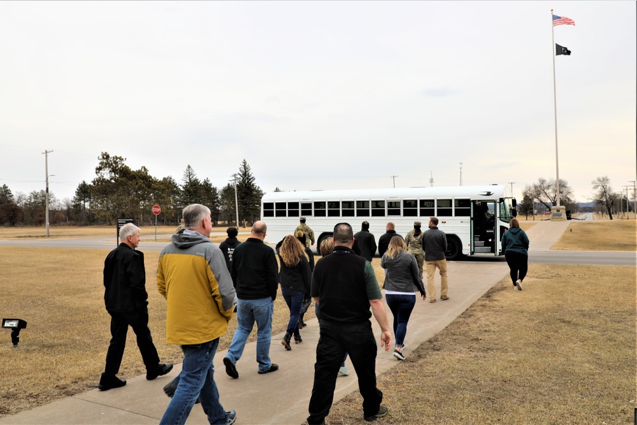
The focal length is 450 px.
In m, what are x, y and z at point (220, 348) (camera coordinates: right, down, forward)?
(-1.42, 1.97, 6.58)

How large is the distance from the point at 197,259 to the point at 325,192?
61.1ft

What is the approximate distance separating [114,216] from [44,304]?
57.7m

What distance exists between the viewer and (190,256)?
359cm

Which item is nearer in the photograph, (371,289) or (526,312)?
(371,289)

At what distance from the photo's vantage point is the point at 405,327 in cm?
625

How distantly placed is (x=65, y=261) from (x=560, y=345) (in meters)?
19.0

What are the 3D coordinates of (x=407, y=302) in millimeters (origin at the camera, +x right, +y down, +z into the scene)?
(1240, 1253, 6285)

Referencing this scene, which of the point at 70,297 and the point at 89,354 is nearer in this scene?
the point at 89,354

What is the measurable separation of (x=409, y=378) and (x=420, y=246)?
5.05 meters

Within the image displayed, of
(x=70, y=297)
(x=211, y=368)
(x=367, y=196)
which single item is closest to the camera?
(x=211, y=368)

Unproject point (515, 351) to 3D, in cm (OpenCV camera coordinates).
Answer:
(272, 192, 629)

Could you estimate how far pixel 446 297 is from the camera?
10477mm

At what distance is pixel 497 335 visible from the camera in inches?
283

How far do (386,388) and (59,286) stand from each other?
10908mm

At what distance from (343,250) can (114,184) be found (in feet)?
216

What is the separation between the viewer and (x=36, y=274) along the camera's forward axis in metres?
15.0

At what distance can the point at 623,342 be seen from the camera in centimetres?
660

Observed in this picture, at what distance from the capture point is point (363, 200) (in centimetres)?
2094

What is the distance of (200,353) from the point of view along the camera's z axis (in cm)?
363

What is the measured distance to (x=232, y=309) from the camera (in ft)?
12.2

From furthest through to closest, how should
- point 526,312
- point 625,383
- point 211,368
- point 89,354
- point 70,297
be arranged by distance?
point 70,297, point 526,312, point 89,354, point 625,383, point 211,368

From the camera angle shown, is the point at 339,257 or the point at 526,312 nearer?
the point at 339,257
